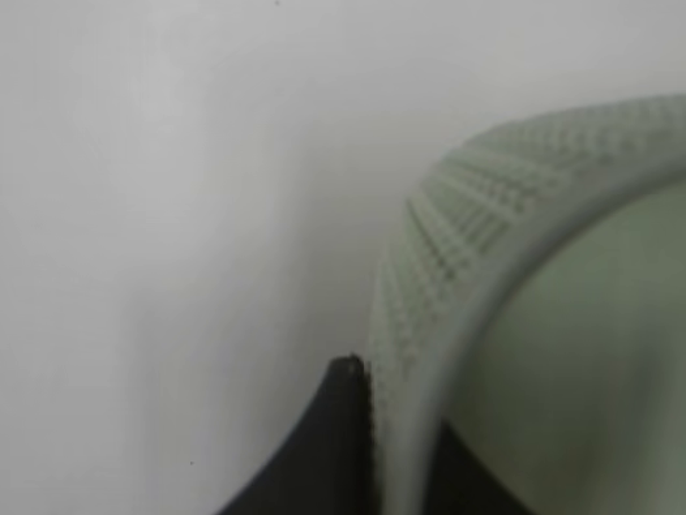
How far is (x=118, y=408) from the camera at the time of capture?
20.9 cm

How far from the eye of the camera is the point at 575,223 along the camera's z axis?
0.156 metres

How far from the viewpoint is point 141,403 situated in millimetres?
209

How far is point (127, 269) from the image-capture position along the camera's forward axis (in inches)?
7.91

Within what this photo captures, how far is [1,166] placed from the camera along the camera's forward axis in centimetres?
19.3

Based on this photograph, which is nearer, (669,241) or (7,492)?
(669,241)

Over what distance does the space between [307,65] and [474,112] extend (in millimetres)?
54

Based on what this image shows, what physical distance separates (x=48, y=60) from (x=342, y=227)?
0.324 ft

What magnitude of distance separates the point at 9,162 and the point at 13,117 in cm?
1.3

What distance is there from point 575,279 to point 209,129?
11.4cm

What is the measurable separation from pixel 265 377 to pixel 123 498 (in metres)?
0.061

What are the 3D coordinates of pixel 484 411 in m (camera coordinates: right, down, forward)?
(0.036, 0.039, 0.163)

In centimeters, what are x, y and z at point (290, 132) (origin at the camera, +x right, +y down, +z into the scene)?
(-1.6, -3.8, 19.6)

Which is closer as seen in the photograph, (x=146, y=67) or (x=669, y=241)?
(x=669, y=241)

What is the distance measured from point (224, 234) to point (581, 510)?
0.127 metres

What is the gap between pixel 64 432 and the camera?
0.209 meters

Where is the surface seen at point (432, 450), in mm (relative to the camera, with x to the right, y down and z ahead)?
(12, 26, 86)

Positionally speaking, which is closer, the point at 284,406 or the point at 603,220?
the point at 603,220

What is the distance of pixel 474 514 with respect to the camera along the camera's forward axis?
0.236 ft

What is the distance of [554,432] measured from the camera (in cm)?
16.4

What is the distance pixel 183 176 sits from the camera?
197 millimetres
